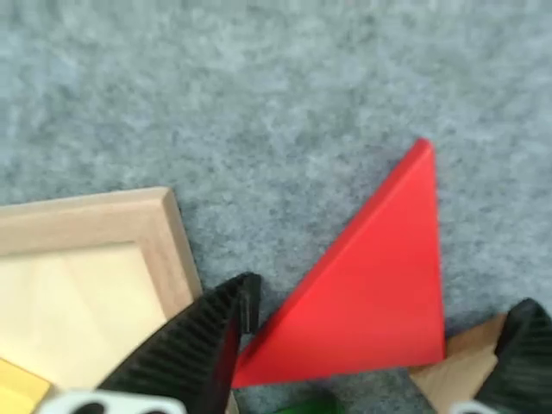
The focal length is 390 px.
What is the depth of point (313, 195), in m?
0.103
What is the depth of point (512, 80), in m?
0.090
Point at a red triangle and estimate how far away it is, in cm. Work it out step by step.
Pixel: (365, 310)
Edges: (322, 256), (442, 356)
Size in pixels = √((442 − 322)² + (356 − 256)²) = 156 px
Actual size ≈ 4.7 cm
Distance = focal length × actual size ÷ size in pixels = 390 × 4.7 ÷ 156 = 11.8 cm
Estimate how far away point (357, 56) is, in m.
0.088
